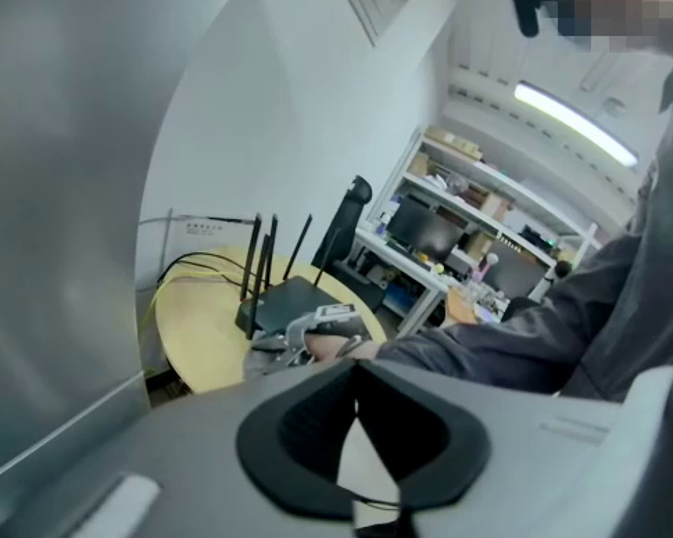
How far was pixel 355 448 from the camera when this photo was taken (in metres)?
0.310

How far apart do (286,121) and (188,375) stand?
671mm

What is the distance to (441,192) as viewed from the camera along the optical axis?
5.797ft

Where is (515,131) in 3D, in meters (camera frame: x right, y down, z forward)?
(2.049, -1.609, 1.656)

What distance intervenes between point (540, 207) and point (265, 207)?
2.240 metres

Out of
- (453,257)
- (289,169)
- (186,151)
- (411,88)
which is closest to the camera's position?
(186,151)

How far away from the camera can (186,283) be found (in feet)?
1.332

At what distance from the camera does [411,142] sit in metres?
1.771

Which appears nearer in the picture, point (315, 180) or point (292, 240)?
point (315, 180)

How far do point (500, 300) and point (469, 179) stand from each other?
144.5 cm

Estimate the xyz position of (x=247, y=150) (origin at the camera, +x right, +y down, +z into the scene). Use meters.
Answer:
(-0.252, -0.330, 0.519)

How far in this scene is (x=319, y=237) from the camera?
1131mm

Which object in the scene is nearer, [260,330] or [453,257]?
[260,330]

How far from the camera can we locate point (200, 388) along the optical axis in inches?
9.99

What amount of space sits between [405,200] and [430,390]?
74.64 inches

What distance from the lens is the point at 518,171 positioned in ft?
6.652

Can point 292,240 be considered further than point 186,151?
Yes

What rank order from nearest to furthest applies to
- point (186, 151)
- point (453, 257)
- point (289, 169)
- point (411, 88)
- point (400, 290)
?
point (186, 151) → point (289, 169) → point (411, 88) → point (453, 257) → point (400, 290)

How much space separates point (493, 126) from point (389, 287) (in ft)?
7.590

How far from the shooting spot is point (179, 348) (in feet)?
0.939

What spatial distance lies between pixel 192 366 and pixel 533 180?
355.2 cm

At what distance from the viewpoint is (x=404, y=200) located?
175.3 centimetres

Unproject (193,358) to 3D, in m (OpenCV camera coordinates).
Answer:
(-0.227, 0.142, 0.287)
